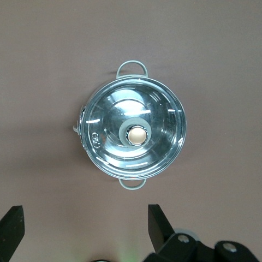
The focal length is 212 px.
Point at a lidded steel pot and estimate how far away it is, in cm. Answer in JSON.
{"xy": [132, 133], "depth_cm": 43.5}
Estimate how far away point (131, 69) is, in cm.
58.3
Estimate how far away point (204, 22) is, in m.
0.56
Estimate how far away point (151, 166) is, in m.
0.52
